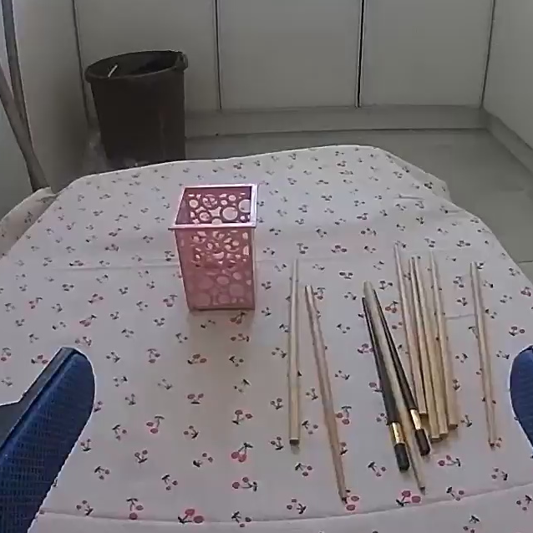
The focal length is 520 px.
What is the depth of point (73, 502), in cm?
30.3
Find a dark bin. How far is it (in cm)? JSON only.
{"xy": [135, 88], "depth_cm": 110.9}
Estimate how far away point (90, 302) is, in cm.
49.7
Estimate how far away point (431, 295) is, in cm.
51.9
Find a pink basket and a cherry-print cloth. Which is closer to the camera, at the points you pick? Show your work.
Pink basket: at (219, 273), depth: about 47.6 cm
Cherry-print cloth: at (181, 511), depth: about 30.8 cm
Compare the depths: 30.8 < 47.6
Closer: cherry-print cloth
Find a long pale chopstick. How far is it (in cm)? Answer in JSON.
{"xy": [316, 330], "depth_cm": 47.1}
